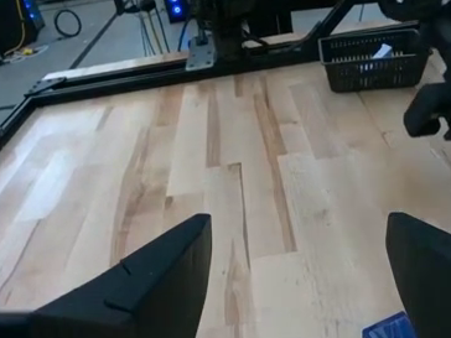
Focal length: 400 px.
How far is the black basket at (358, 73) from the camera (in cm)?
55.4
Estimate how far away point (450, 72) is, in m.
0.376
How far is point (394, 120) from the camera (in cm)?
51.6
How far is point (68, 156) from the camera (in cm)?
55.1
